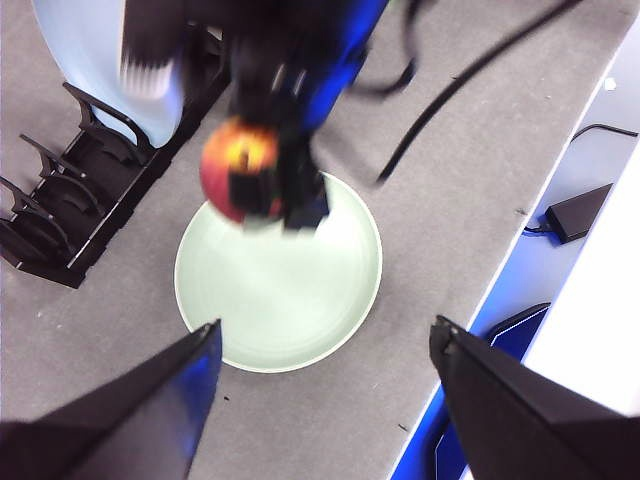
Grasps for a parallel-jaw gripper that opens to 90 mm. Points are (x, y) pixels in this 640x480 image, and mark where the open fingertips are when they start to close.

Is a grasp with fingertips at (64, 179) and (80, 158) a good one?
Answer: Yes

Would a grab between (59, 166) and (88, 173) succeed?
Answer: No

